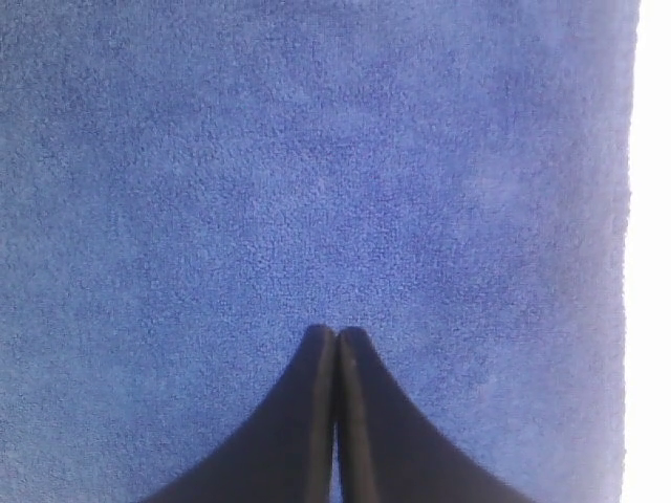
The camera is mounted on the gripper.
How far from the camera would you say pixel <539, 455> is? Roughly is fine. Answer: 6 inches
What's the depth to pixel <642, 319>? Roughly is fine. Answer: 6 inches
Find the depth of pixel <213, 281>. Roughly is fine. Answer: 6 inches
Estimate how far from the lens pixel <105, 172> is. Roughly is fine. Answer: 6 inches
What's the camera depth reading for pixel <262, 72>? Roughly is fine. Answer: 6 inches
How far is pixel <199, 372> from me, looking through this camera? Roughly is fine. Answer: 7 inches
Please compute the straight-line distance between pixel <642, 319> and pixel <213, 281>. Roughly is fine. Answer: 5 inches
